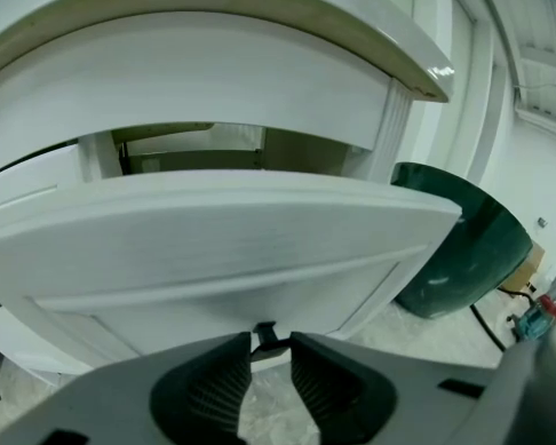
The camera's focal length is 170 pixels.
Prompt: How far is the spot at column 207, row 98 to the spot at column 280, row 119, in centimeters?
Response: 6.1

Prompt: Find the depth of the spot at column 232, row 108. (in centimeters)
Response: 12.5

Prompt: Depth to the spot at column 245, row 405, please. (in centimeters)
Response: 32.2

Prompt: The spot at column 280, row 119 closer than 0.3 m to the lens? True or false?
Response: true

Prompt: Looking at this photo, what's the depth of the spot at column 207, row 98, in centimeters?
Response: 11.5

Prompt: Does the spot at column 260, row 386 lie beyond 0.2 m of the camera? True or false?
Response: true

